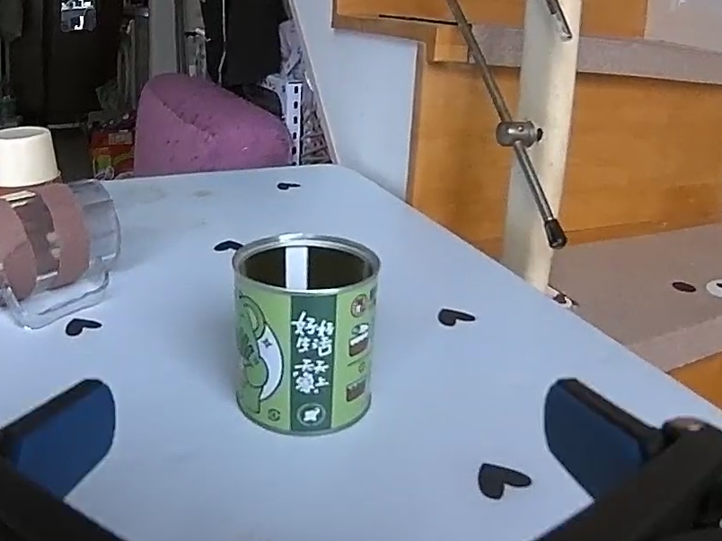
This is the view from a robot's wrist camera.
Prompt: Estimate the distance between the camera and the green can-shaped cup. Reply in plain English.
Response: The camera is separated from the green can-shaped cup by 30.9 cm.

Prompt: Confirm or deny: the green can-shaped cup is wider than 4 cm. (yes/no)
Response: yes

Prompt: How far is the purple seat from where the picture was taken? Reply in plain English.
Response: From the look of it, the purple seat is 107.8 cm from the camera.

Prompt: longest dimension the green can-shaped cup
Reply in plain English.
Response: Measured along its longest side, the green can-shaped cup is about 10.5 cm.

